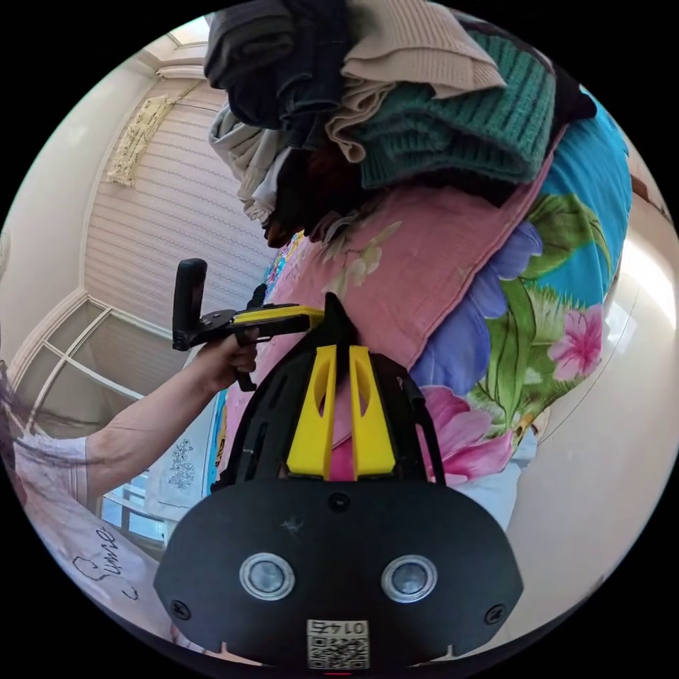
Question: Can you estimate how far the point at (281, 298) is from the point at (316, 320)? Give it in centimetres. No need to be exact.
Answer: I'd say 41 cm.

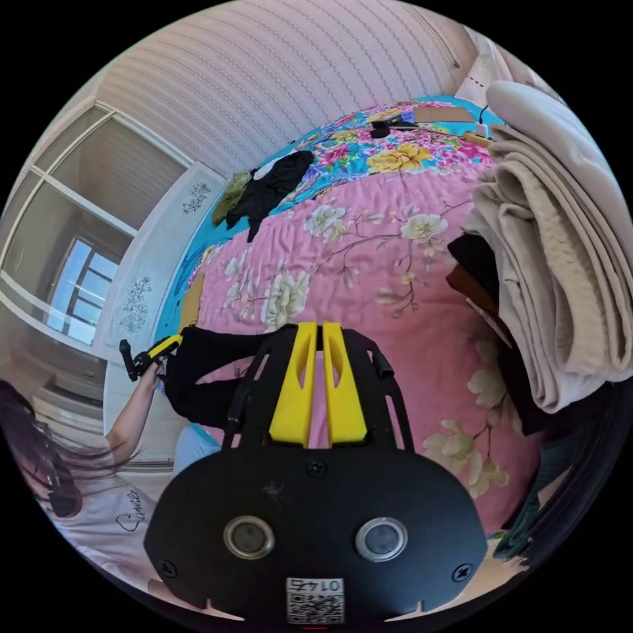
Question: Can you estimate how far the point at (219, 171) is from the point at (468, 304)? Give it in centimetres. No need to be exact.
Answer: I'd say 238 cm.

